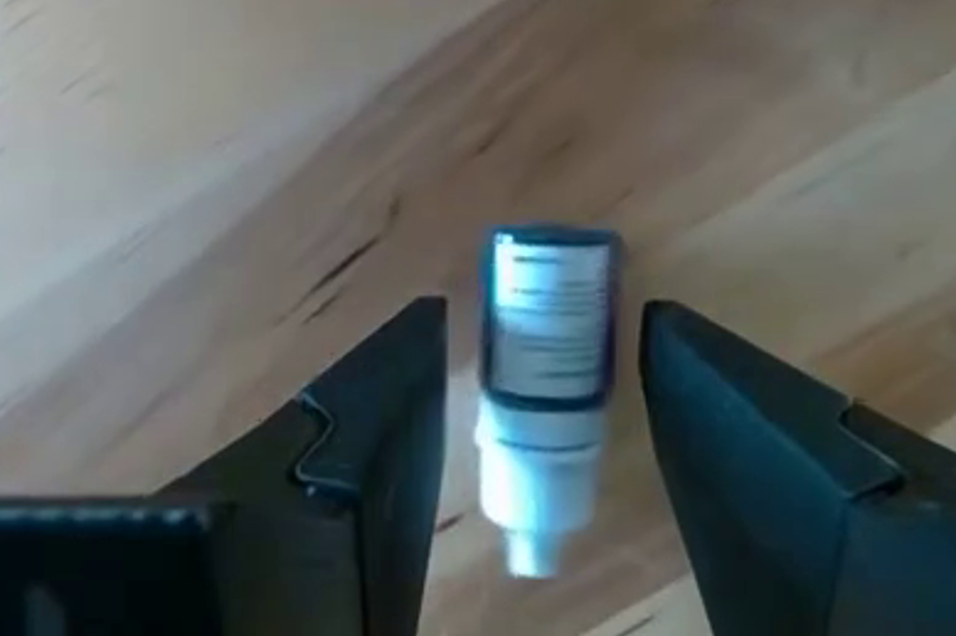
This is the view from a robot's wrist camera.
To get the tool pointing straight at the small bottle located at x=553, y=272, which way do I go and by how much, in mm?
Left 1 millimetre; up 11 millimetres

